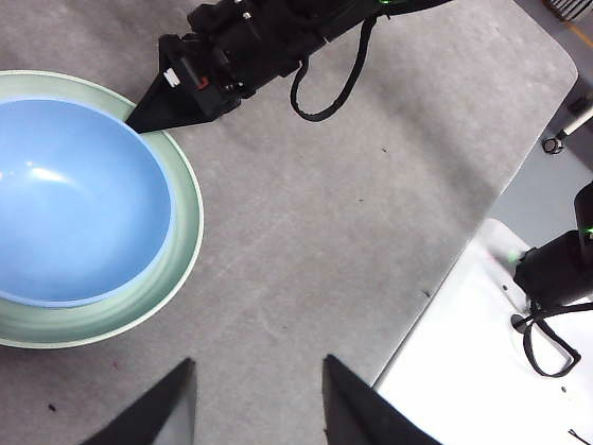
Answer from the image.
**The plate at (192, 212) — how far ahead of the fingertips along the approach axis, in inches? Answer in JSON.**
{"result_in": 9.2}

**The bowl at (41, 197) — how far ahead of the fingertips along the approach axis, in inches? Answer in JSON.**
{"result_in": 8.7}

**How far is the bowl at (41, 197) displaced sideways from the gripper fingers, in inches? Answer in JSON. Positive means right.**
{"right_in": -6.0}

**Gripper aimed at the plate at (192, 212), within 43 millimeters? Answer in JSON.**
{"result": false}

